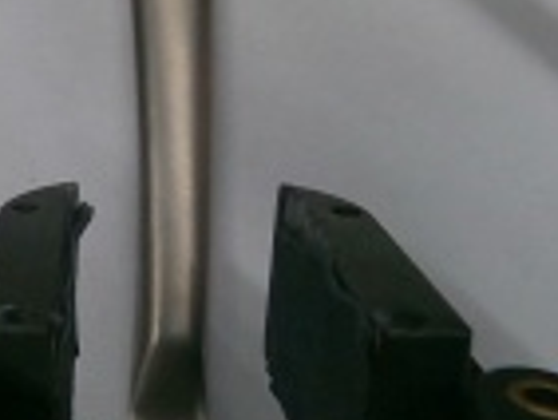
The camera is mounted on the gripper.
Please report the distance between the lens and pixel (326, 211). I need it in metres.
0.095 m.
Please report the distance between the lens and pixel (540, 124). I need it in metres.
0.149 m.
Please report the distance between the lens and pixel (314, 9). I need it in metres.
0.148 m.
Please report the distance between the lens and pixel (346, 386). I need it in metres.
0.078 m.
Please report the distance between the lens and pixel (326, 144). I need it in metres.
0.143 m.
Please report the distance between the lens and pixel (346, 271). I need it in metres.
0.083 m.
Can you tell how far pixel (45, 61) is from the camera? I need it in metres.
0.139 m.
